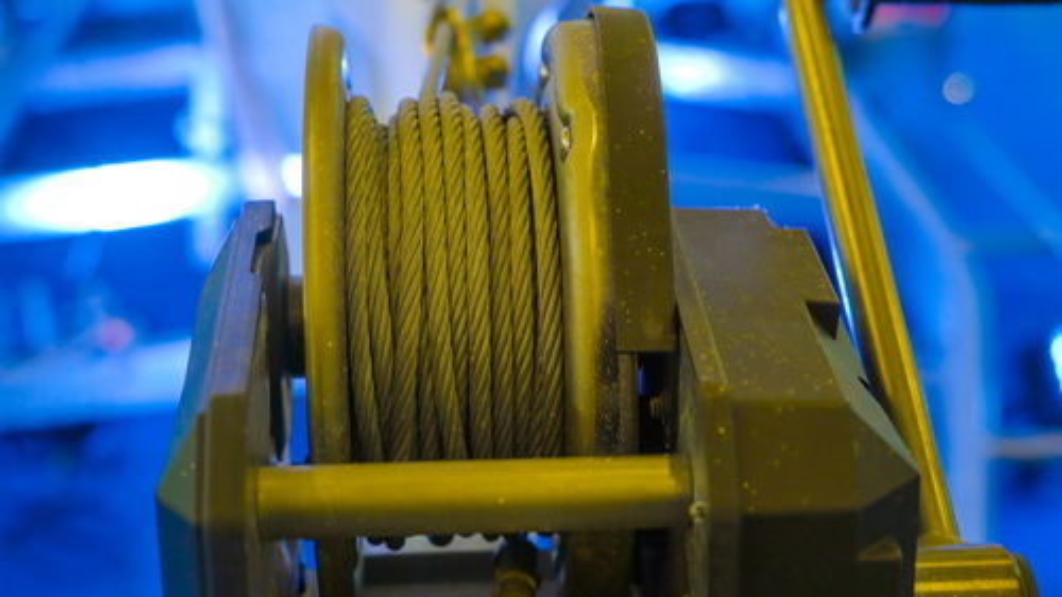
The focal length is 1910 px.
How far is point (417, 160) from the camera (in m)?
0.977
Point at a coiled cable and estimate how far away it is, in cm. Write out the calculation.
Position in the image: (453, 281)
Opposite edges: (444, 94), (461, 455)
Size in pixels = √((461 - 444)² + (455 - 94)²) = 361 px
True size ≈ 18.0 cm
Depth = focal length × true size / size in pixels = 1910 × 18.0 / 361 = 95.2 cm
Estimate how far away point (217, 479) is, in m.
0.811
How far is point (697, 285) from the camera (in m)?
0.912
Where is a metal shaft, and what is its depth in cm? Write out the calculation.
Position in the image: (470, 496)
Opposite edges: (258, 504), (687, 491)
Size in pixels = √((687 - 258)² + (504 - 491)²) = 429 px
True size ≈ 18.9 cm
Depth = focal length × true size / size in pixels = 1910 × 18.9 / 429 = 84.1 cm
